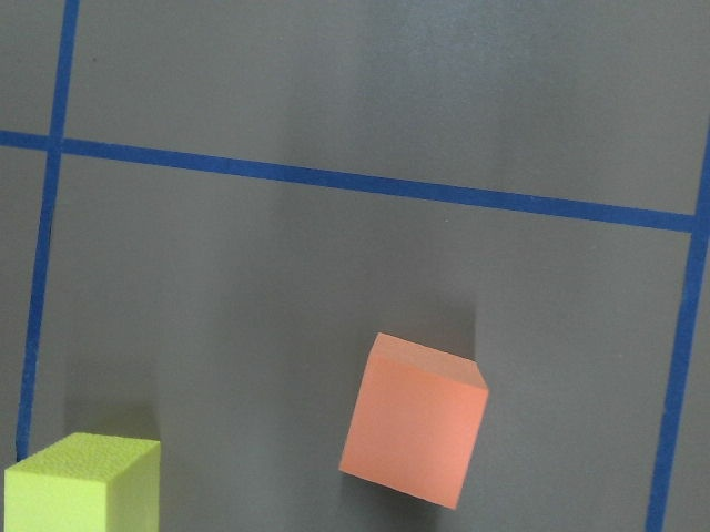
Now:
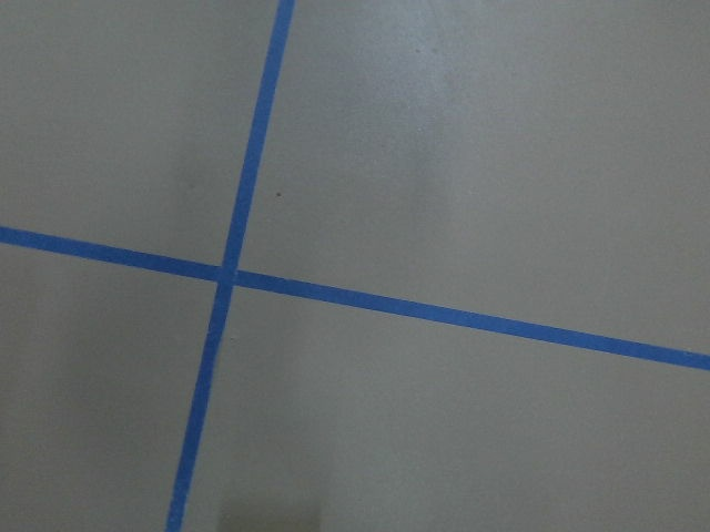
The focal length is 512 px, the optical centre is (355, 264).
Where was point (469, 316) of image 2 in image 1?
[290, 168]
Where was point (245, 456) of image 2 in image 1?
[84, 316]
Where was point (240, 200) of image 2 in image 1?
[60, 68]
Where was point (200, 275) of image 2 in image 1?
[31, 146]
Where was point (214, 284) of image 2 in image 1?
[44, 153]
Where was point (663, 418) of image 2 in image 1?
[515, 269]
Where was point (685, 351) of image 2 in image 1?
[539, 193]
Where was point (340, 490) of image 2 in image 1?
[172, 348]
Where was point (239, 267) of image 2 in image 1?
[64, 135]
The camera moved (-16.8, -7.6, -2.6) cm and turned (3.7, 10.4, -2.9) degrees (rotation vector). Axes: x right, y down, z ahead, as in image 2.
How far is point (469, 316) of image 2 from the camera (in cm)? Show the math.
In image 1: (290, 168)
Lens distortion: small
Corrected for the turn = (290, 168) rotated by (-3.7, -10.4, 2.9) degrees = (198, 193)
Shift in x = 198 − 469 = -271 px
Pixels from centre = 198 − 355 = -157 px
Depth = (focal length × move right − pixels from centre × move ahead) / shift = (512 × (-16.8) − (-157) × (-2.6)) / (-271) = (-8601.6 − 408.2) / (-271) = -9009.8 / (-271) = 33.2 cm
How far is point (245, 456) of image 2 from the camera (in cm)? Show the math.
In image 1: (84, 316)
Lens distortion: small
Corrected for the turn = (84, 316) rotated by (-3.7, -10.4, 2.9) degrees = (-56, 340)
Shift in x = -56 − 245 = -301 px
Pixels from centre = -56 − 355 = -411 px
Depth = (focal length × move right − pixels from centre × move ahead) / shift = (512 × (-16.8) − (-411) × (-2.6)) / (-301) = (-8601.6 − 1068.6) / (-301) = -9670.2 / (-301) = 32.1 cm
